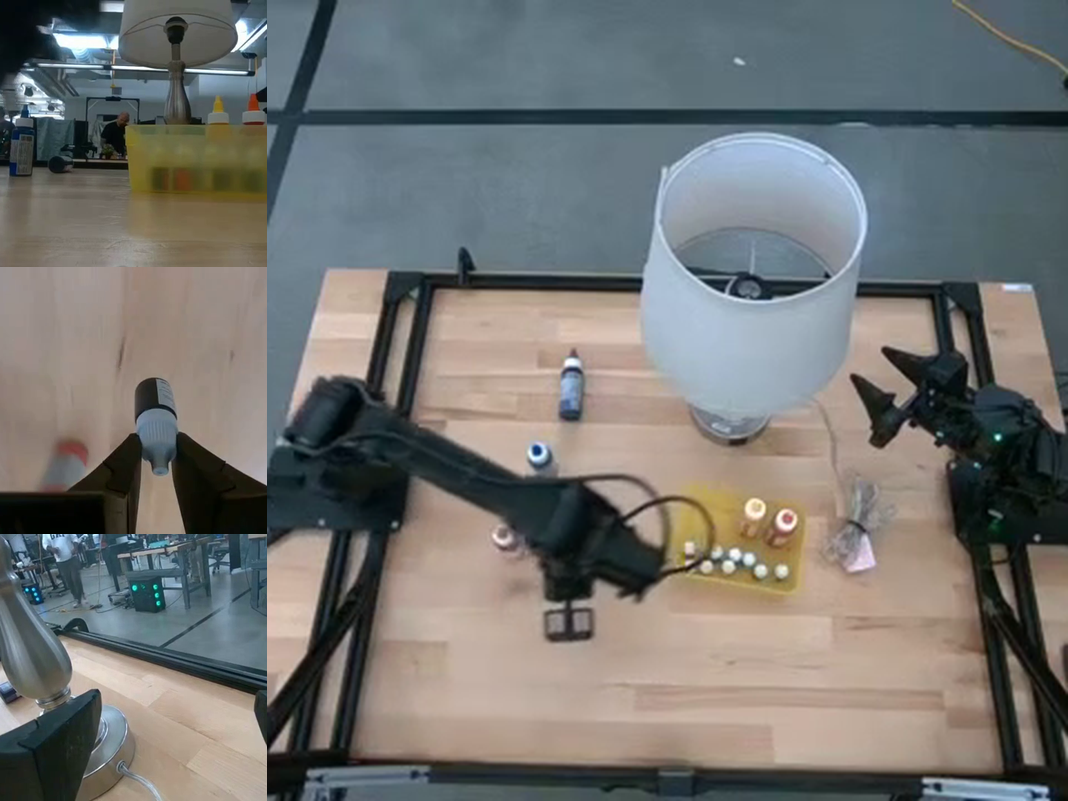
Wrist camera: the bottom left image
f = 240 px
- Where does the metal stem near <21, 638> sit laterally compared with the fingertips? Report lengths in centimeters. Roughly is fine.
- left by 13 cm
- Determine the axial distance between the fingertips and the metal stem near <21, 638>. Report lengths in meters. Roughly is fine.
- approximately 0.11 m
